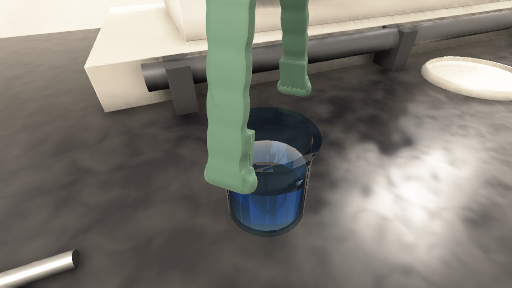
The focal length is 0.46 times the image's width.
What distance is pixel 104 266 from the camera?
0.691ft

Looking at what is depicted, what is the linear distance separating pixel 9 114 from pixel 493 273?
66.8 centimetres

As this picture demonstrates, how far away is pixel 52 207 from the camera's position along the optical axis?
261 millimetres

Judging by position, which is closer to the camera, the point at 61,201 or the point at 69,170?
the point at 61,201

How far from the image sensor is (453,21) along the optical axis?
20.94 inches

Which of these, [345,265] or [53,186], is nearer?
[345,265]

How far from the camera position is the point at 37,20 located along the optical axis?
213.4 centimetres

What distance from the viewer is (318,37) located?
479mm

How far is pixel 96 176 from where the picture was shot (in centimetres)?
29.6

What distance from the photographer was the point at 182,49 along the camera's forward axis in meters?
0.418

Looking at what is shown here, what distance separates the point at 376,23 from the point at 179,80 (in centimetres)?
44.1

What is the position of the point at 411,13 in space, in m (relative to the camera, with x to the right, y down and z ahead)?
(0.380, -0.319, 0.600)

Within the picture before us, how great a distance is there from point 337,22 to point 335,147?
35.6 cm

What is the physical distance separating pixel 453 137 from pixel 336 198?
8.46 inches

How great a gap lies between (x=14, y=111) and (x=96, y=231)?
1.157 ft

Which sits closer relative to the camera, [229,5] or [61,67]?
[229,5]

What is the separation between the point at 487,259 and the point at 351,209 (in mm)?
112

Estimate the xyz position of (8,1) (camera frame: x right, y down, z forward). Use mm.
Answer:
(-2022, -1164, 2004)

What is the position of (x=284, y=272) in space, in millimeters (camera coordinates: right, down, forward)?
(24, 107, 204)

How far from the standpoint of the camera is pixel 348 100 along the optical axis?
0.430m

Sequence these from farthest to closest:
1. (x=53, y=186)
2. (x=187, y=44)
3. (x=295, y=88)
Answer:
(x=187, y=44), (x=53, y=186), (x=295, y=88)

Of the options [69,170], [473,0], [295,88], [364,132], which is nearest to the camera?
[295,88]

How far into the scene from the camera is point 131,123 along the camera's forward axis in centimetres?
38.7
